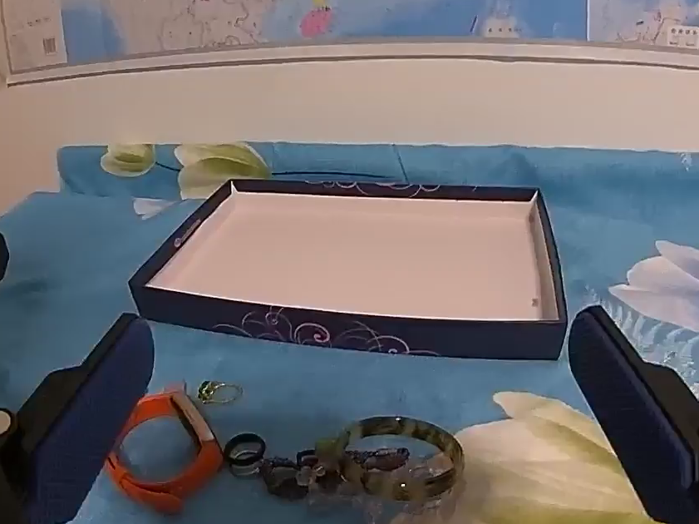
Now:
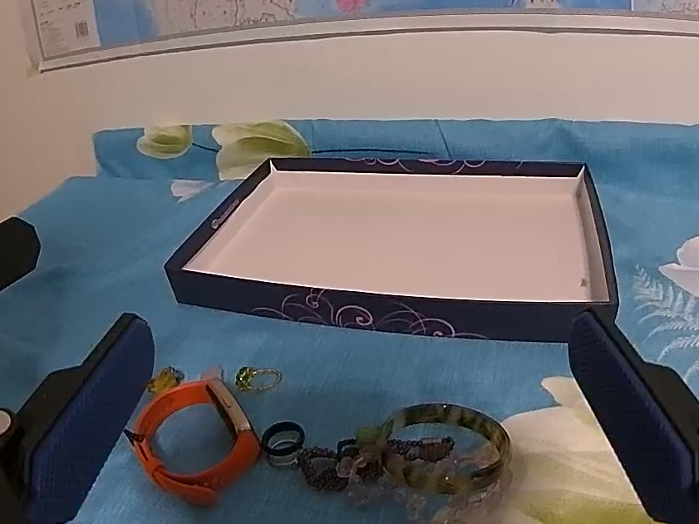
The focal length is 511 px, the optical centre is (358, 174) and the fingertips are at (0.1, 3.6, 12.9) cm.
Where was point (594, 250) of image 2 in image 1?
[545, 271]
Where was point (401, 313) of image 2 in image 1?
[358, 331]
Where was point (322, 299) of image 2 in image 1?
[281, 317]
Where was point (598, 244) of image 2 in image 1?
[549, 265]
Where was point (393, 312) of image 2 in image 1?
[350, 329]
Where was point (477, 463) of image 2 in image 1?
[431, 472]
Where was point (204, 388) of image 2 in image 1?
[168, 401]
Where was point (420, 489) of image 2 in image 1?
[377, 496]
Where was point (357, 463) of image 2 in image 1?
[316, 472]
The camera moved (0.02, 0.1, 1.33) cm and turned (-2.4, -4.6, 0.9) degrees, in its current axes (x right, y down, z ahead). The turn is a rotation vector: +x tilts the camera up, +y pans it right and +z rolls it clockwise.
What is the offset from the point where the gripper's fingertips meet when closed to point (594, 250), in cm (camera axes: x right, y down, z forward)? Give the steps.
Match in image 1: (545, 271)
Lens distortion: too large to triangulate
Depth by eye ≈ 33.3 cm
Right of the camera ≈ 16.8 cm
Down from the camera ≈ 5.4 cm
Offset = (right, down, depth) - fingertips = (16.8, 5.4, 33.3) - (0.1, 3.6, 12.9) = (16.7, 1.8, 20.4) cm
Would the fingertips close on that exact spot? no
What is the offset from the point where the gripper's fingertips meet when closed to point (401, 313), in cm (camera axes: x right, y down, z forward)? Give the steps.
Match in image 1: (358, 331)
Lens distortion: small
With the camera's turn undone = (358, 331) rotated by (2.4, 4.6, -0.9) degrees = (401, 308)
Disparity in y = 308 - 313 = -5 px, too small to triangulate
Depth by eye ≈ 29.2 cm
Right of the camera ≈ 2.5 cm
Down from the camera ≈ 8.2 cm
Offset = (right, down, depth) - fingertips = (2.5, 8.2, 29.2) - (0.1, 3.6, 12.9) = (2.4, 4.6, 16.3) cm
Would the fingertips close on that exact spot? no
